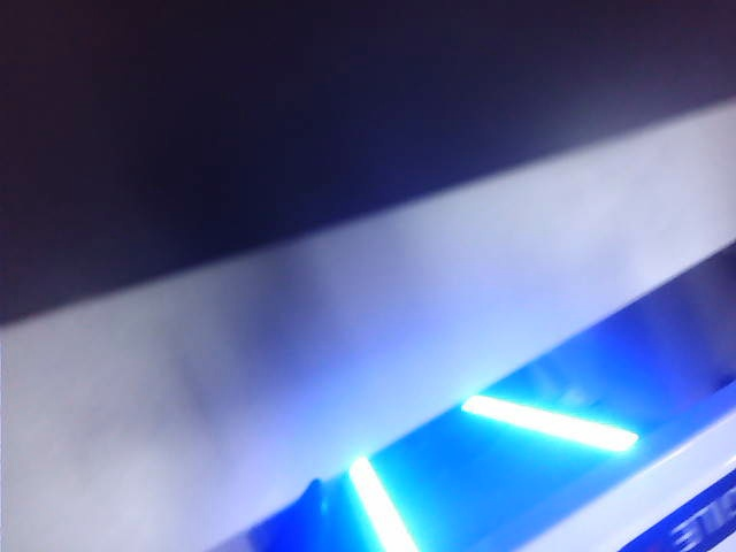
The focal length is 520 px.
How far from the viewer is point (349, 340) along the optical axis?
211 mm

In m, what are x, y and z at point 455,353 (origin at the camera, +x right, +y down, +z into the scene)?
(0.034, 0.033, 0.226)

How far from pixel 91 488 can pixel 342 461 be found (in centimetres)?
9.1

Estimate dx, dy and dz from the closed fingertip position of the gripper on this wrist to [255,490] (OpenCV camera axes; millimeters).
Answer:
(-38, 45, 109)

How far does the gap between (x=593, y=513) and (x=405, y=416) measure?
11.3 cm

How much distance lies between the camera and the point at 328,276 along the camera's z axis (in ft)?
0.678

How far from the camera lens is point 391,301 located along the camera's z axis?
21.6 cm

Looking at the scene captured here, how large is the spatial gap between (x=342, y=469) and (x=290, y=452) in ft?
0.077

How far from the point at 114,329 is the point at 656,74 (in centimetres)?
25.0

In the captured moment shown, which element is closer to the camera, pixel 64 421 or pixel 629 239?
pixel 64 421

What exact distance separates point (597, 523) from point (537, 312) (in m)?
0.111

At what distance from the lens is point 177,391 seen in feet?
0.624

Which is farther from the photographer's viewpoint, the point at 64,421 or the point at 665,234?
the point at 665,234

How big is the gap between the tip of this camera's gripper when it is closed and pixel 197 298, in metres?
0.113

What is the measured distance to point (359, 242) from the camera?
20.9 centimetres

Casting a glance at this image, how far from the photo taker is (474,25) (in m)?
0.208

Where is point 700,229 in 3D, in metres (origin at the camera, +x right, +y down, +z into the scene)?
(0.163, -0.024, 0.265)

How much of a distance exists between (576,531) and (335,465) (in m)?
0.127

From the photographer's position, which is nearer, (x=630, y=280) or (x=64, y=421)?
(x=64, y=421)

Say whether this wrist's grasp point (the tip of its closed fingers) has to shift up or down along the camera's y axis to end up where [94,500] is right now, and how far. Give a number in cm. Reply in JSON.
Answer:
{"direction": "down", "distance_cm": 4.1}

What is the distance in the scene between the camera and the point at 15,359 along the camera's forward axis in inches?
6.73

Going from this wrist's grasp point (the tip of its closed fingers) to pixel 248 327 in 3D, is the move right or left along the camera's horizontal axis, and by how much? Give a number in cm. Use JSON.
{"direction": "left", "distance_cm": 4.0}

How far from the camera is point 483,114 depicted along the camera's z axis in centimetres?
21.5

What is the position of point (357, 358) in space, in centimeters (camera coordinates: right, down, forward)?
(-0.8, 3.3, 21.3)

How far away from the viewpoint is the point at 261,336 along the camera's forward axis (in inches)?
7.86
